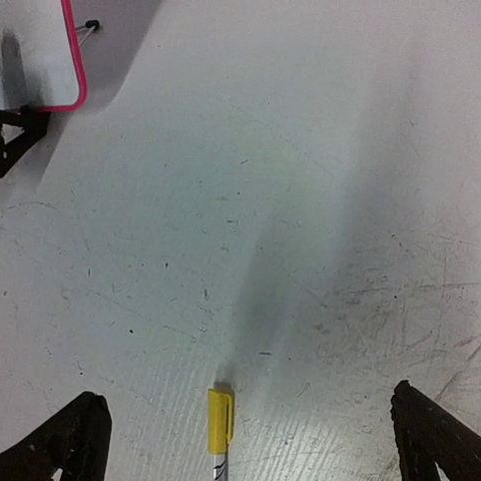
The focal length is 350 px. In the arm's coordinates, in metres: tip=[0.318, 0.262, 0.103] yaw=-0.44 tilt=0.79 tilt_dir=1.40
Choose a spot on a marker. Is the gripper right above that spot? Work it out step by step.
Marker: at (219, 400)
Where the gripper would land: (298, 378)
Offset right in the image ≈ -0.046 m
Offset up in the image ≈ -0.013 m
Image right, in the arm's axes = (cos(yaw), sin(yaw)) = (cos(-0.44), sin(-0.44)) = (0.905, -0.426)
Image up, in the arm's axes = (-sin(yaw), cos(yaw)) = (0.426, 0.905)
Move = offset right × image right + offset up × image up = -0.046 × (0.905, -0.426) + (-0.013) × (0.426, 0.905) = (-0.047, 0.008) m
New position = tip + move = (0.318, 0.262) + (-0.047, 0.008) = (0.271, 0.270) m
Length of the move = √((-0.047)² + 0.008²) = 0.048 m
Lined up (within 0.02 m)? 0.048 ≥ 0.02, so no
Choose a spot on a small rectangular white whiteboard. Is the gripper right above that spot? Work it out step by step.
Small rectangular white whiteboard: at (35, 69)
Where the gripper would land: (298, 378)
Offset right in the image ≈ -0.220 m
Offset up in the image ≈ 0.254 m
Image right, in the arm's axes = (cos(yaw), sin(yaw)) = (cos(-0.44), sin(-0.44)) = (0.905, -0.426)
Image up, in the arm's axes = (-sin(yaw), cos(yaw)) = (0.426, 0.905)
Move = offset right × image right + offset up × image up = -0.220 × (0.905, -0.426) + 0.254 × (0.426, 0.905) = (-0.091, 0.324) m
New position = tip + move = (0.318, 0.262) + (-0.091, 0.324) = (0.227, 0.586) m
Length of the move = √((-0.091)² + 0.324²) = 0.337 m
Lined up (within 0.02 m)? 0.337 ≥ 0.02, so no
